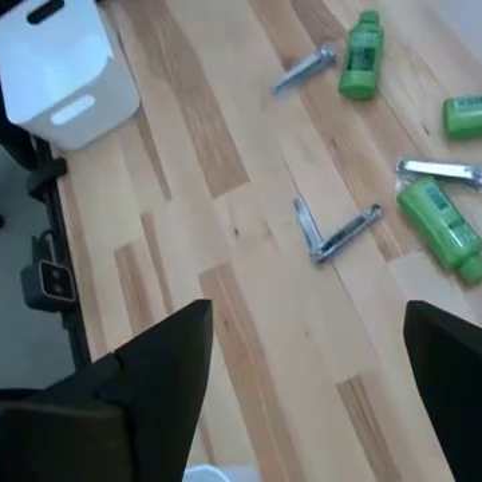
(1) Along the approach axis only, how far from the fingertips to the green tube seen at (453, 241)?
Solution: 24.5 cm from the fingertips.
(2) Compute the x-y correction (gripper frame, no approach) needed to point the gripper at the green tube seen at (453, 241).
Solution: Move the gripper 14.3 cm right and 7.0 cm down.
